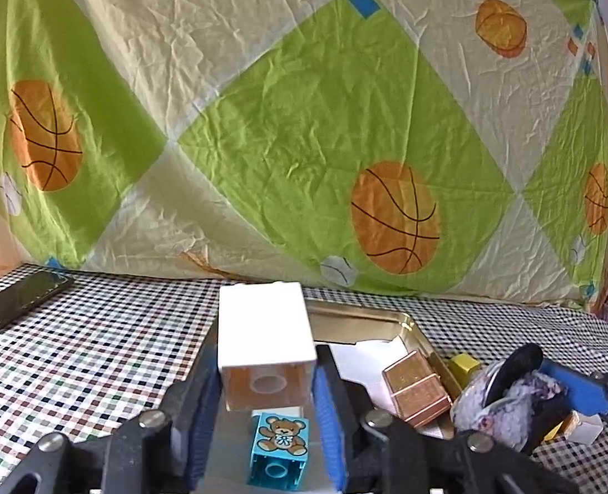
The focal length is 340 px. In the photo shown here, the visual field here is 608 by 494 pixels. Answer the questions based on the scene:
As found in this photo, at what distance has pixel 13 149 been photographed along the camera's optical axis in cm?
33.6

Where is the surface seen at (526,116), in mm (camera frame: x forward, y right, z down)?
(478, 400, -234)

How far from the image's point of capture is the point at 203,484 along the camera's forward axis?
15.6 cm

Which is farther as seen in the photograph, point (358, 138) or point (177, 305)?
point (358, 138)

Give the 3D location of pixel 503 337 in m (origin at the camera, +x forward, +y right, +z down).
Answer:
(0.443, 0.309, 0.131)

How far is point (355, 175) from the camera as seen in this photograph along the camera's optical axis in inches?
17.67

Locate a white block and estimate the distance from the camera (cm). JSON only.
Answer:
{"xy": [265, 339], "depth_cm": 10.8}

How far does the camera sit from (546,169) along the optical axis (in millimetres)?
509

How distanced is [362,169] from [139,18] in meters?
0.366

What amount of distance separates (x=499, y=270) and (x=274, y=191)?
418mm

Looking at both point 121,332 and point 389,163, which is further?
point 389,163

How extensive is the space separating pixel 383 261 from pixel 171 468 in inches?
17.81

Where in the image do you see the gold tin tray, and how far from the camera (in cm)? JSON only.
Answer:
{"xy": [365, 314], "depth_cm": 35.4}

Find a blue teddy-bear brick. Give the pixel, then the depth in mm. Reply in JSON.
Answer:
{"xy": [278, 450], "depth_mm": 163}

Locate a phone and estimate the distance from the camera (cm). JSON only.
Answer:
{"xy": [20, 297], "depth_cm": 30.4}

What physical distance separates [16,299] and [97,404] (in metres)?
0.223

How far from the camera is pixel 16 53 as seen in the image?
0.962ft

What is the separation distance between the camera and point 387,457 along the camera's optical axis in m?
0.064

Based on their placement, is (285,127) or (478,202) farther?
(478,202)

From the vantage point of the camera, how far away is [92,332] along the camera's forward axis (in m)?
0.294

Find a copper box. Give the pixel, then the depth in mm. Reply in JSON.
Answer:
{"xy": [415, 389], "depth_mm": 250}

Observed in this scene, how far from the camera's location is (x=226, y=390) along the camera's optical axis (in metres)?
0.105
